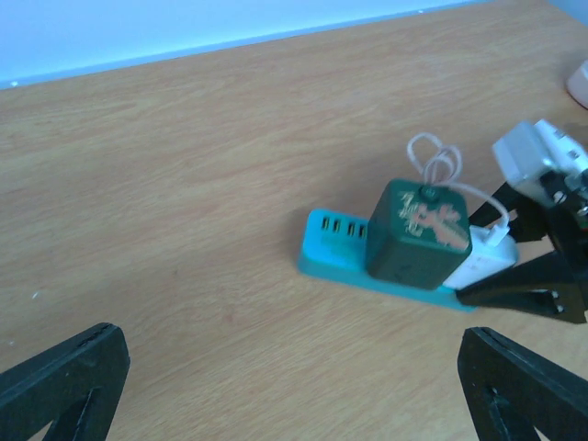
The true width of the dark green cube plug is 0.073 m.
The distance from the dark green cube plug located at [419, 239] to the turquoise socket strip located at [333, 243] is 0.077 m.
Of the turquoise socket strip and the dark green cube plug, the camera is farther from the turquoise socket strip.
